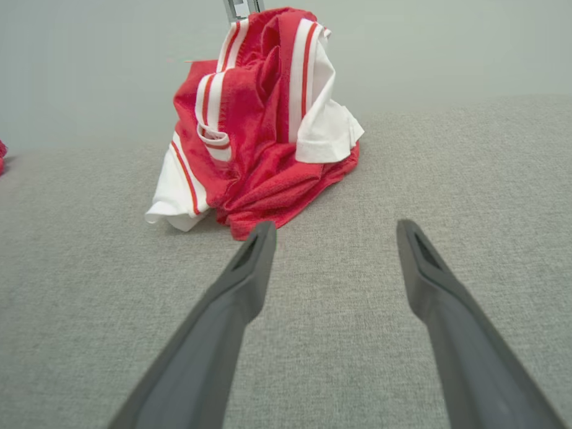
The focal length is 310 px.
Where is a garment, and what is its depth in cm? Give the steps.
Position in the image: (264, 125)
Opposite edges: (238, 239), (295, 9)
Span in pixels = √((295 - 238)² + (239 - 9)²) = 237 px
Actual span ≈ 18.6 cm
Distance from the camera = focal length × actual span / span in pixels = 310 × 18.6 / 237 = 24.3 cm
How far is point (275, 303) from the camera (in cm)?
19.0
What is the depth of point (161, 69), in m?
0.70
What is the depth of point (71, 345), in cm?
18.4
